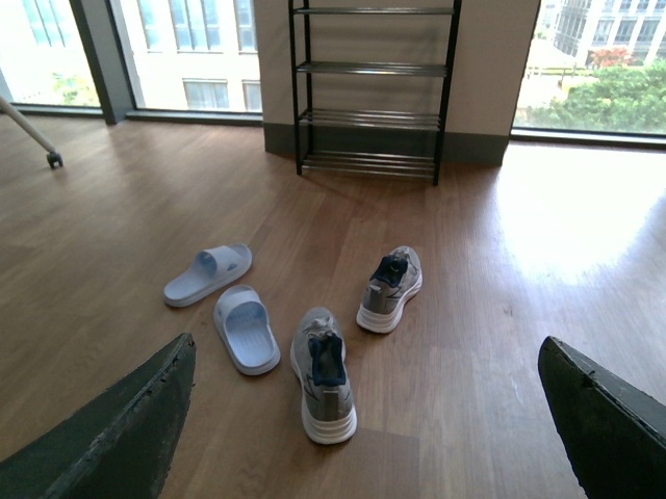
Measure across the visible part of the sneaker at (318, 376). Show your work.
True size ≈ 7.4 cm
Opposite edges: (300, 380), (346, 371)
Apparent size = sqrt((346 - 300)^2 + (380 - 371)^2) = 47 px
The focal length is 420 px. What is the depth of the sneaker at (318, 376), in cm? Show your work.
Distance from the camera = focal length * true size / apparent size = 420 * 7.4 / 47 = 66.1 cm
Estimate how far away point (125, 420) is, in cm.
7.1
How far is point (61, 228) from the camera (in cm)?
120.3
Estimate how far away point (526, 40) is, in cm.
133.9
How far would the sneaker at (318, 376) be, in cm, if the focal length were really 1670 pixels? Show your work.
Distance from the camera = focal length * true size / apparent size = 1670 * 7.4 / 47 = 262.9 cm
